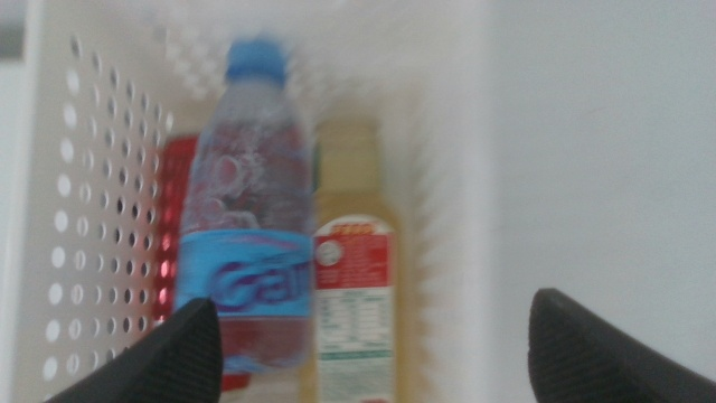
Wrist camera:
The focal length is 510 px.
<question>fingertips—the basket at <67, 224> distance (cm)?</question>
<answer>16.6</answer>
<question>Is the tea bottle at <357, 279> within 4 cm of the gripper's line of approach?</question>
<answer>no</answer>
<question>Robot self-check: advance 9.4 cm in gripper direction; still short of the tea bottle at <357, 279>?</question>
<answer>yes</answer>
